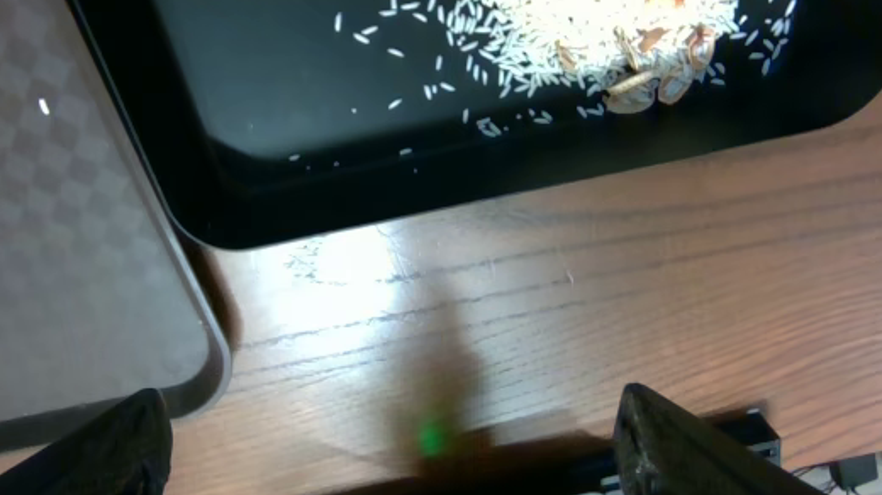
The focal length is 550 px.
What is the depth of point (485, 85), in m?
0.233
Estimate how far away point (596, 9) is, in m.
0.214
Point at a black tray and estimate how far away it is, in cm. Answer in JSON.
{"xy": [268, 133], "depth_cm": 24.1}
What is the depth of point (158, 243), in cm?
26.6
